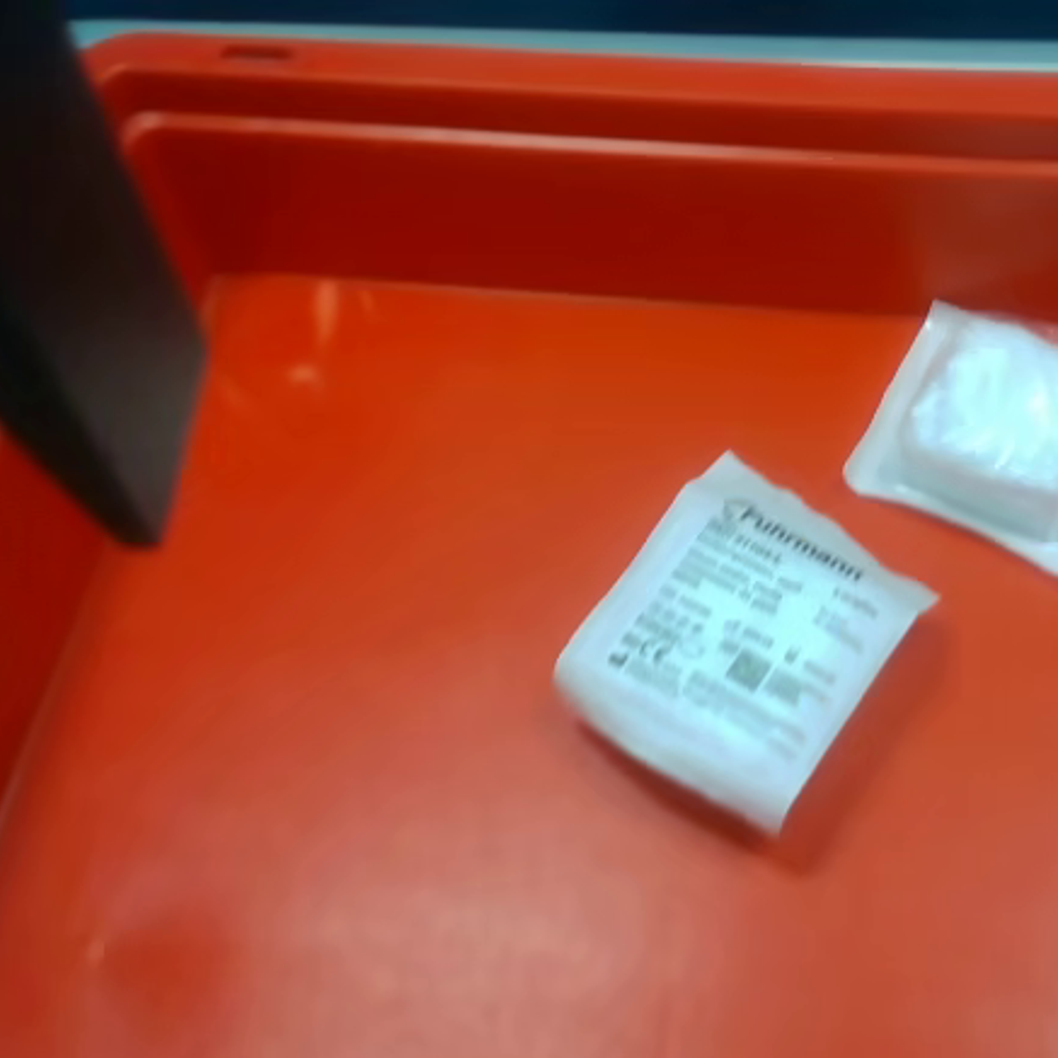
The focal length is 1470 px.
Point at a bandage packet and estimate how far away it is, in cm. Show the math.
Pixel: (749, 628)
Edges: (630, 569), (848, 718)
Span in pixels = √((848 − 630)² + (718 − 569)²) = 264 px
Real span ≈ 6.9 cm
Depth = focal length × real span / span in pixels = 1470 × 6.9 / 264 = 38.4 cm
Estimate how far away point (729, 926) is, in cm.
35.9
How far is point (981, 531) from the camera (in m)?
0.409
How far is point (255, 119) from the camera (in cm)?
42.5
